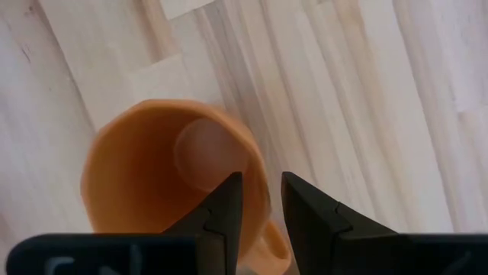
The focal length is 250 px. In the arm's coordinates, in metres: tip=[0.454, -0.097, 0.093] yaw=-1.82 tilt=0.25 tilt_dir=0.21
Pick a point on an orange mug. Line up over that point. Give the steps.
Orange mug: pixel (171, 179)
Where the gripper would land: (268, 146)
Gap right in the image ≈ -0.074 m
Gap up in the image ≈ -0.024 m
Image right, in the arm's axes = (cos(yaw), sin(yaw)) = (cos(-1.82), sin(-1.82)) = (-0.247, -0.969)
Image up, in the arm's axes = (-sin(yaw), cos(yaw)) = (0.969, -0.247)
Move = gap right × image right + gap up × image up = -0.074 × (-0.247, -0.969) + (-0.024) × (0.969, -0.247) = (-0.005, 0.078) m
New position = tip + move = (0.454, -0.097) + (-0.005, 0.078) = (0.449, -0.019) m
Length of the move = √((-0.005)² + 0.078²) = 0.078 m
Already lined up (within 0.02 m)? 0.078 ≥ 0.02, so no
